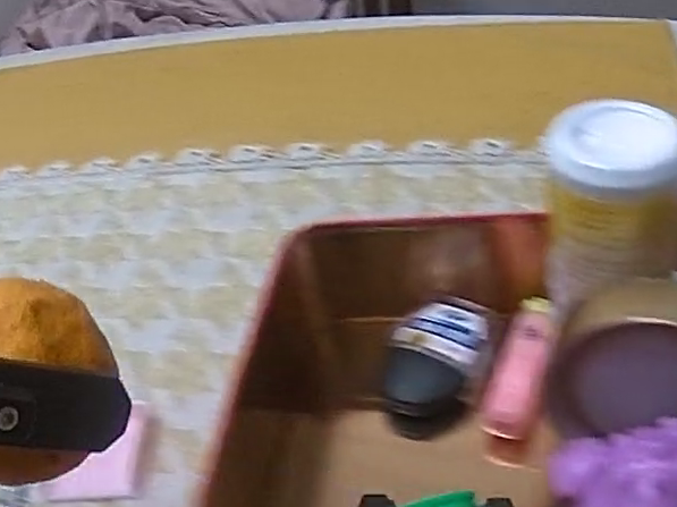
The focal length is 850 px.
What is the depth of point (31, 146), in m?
0.536
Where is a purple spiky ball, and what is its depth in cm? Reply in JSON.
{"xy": [640, 488], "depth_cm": 23.0}
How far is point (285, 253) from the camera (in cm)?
31.0
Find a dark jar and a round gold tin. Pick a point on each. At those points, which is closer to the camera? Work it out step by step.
Dark jar: pixel (441, 357), depth: about 31.5 cm
Round gold tin: pixel (657, 374), depth: about 24.6 cm
Compare the depths: 24.6 < 31.5
Answer: round gold tin
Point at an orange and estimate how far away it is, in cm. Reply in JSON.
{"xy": [22, 340], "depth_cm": 17.6}
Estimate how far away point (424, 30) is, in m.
0.581
